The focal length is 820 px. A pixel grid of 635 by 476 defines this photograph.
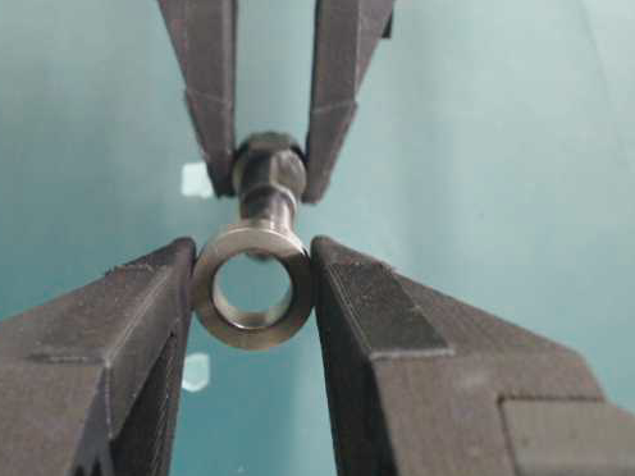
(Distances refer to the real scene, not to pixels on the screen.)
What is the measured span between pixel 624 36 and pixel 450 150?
0.408 ft

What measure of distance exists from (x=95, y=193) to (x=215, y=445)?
10.3 centimetres

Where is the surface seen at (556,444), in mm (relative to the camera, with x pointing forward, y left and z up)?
(72, -21, -18)

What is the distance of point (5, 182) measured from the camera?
29.4 centimetres

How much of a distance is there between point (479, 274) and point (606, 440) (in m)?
0.239

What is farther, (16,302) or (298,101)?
(298,101)

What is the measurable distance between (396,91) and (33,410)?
0.294 metres

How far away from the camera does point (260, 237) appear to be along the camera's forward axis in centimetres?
15.8

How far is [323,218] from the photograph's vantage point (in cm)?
31.0

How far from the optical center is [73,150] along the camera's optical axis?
306mm

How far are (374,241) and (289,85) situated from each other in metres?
0.079

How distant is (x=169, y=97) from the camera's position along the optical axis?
0.327 m

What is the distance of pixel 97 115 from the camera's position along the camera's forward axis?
31.6cm

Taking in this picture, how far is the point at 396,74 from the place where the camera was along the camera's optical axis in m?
0.357

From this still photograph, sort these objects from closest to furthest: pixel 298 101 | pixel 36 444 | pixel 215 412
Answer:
pixel 36 444, pixel 215 412, pixel 298 101

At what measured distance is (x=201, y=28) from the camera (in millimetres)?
160

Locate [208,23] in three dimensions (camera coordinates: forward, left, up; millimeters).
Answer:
(159, 22, 42)

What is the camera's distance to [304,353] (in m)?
0.282

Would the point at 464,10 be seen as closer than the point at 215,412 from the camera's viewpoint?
No

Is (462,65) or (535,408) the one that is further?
(462,65)

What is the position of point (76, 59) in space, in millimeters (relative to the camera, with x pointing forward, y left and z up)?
(330, 100, 74)

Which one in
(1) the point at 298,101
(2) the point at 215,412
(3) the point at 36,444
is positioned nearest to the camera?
(3) the point at 36,444

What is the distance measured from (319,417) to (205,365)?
0.042m
